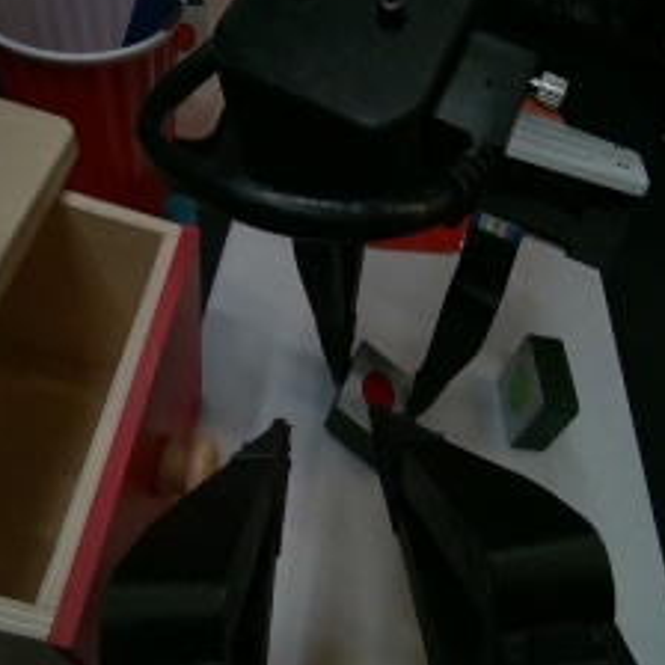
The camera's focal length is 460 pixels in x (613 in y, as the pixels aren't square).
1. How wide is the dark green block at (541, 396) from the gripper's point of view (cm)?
3.8 centimetres
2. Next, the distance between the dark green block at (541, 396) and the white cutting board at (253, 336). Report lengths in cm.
15.9 centimetres
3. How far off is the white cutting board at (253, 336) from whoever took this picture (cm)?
26.9 centimetres
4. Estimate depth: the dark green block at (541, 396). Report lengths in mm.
237 millimetres
